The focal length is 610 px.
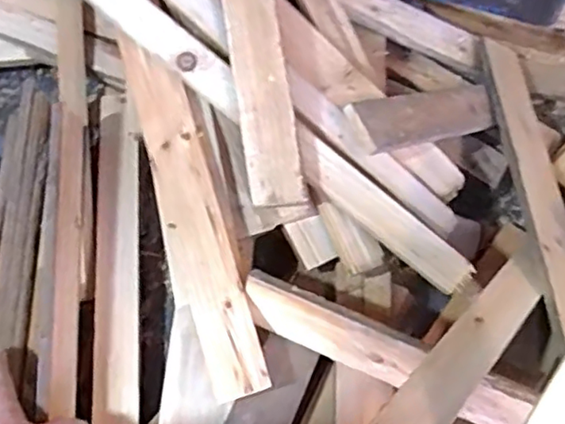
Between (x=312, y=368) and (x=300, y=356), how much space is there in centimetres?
1.9

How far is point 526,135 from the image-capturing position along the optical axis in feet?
2.573

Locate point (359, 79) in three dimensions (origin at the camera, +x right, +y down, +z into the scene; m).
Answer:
(0.091, -0.154, 0.723)

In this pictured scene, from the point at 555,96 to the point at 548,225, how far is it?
0.278m

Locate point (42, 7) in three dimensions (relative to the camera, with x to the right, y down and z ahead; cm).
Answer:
(-33.1, -28.1, 87.2)

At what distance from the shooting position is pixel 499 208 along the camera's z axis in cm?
80.6

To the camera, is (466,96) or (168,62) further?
(466,96)

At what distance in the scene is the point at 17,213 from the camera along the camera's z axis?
73.2 centimetres

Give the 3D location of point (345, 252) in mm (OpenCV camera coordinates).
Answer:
(69, 44, 664)

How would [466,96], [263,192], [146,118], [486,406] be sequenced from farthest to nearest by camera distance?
[466,96]
[146,118]
[263,192]
[486,406]

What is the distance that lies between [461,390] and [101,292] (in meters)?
0.432

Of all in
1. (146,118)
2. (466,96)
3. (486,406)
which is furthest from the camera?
(466,96)

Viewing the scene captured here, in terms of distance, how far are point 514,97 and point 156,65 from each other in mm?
470

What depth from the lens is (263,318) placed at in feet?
2.163

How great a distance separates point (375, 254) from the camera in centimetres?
66.6

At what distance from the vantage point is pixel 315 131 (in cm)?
68.6

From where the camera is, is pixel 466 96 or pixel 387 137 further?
pixel 466 96

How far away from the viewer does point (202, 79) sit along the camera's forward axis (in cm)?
68.5

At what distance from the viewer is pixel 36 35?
87.3 cm

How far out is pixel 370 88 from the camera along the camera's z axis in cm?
72.7

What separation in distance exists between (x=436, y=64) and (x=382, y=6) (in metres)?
0.112

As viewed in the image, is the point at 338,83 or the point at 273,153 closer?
the point at 273,153

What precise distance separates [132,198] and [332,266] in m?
0.269
